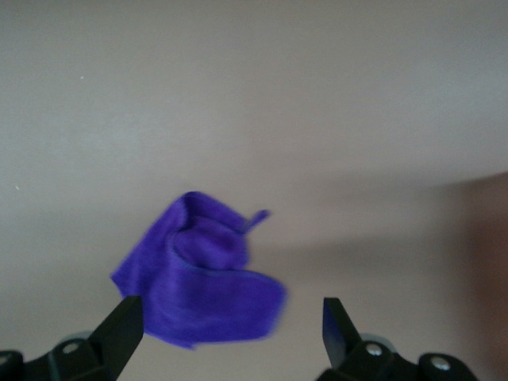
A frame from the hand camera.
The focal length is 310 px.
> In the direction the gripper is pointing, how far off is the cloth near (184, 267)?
~11 centimeters
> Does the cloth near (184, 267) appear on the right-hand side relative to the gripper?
No
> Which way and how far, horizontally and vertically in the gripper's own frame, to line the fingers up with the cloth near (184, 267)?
Left by 5 centimeters, down by 2 centimeters
